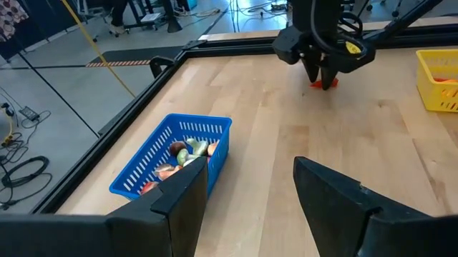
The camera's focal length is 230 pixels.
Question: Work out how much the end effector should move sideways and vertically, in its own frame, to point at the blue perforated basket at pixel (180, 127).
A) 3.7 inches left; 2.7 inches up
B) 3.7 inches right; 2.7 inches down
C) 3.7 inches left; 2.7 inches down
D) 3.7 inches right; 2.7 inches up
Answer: C

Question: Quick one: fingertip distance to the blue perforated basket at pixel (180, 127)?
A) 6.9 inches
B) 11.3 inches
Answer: B

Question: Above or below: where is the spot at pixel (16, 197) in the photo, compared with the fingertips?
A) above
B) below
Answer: B

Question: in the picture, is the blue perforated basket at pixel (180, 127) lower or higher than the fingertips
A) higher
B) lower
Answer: A

